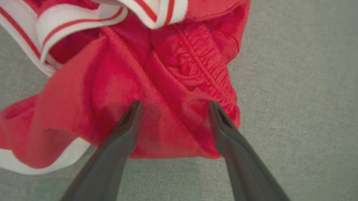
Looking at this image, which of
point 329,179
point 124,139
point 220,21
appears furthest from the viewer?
point 329,179

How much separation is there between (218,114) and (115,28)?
8.6 centimetres

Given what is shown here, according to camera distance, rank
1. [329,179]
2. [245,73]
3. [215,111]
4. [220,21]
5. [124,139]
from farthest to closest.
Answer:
[329,179] > [245,73] > [220,21] > [215,111] > [124,139]

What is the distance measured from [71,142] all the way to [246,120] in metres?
0.152

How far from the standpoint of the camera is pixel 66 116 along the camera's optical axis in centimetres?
7.4

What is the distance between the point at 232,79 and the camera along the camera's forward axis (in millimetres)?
165

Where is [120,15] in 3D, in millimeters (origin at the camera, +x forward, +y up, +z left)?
(103, 56, 38)

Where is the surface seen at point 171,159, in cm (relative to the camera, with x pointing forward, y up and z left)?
(14.9, -5.5, 0.7)

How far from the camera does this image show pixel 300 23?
19.5 cm

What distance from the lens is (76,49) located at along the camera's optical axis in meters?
0.103

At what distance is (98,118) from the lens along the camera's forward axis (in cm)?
9.0

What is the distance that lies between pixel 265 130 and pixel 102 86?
16.1 cm

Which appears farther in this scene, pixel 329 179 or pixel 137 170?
pixel 329 179

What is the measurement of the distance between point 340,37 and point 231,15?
0.192 m

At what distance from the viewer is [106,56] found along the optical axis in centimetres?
9.6

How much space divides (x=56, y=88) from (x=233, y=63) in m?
0.151

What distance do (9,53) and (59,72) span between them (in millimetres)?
95

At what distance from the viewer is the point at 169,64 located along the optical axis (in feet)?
0.344

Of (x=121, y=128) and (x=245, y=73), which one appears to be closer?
(x=121, y=128)

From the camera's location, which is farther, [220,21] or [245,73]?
[245,73]

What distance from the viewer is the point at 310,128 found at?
187 millimetres

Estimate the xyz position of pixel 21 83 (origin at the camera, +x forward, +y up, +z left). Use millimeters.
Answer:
(123, 14, 130)

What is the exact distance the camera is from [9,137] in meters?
0.086
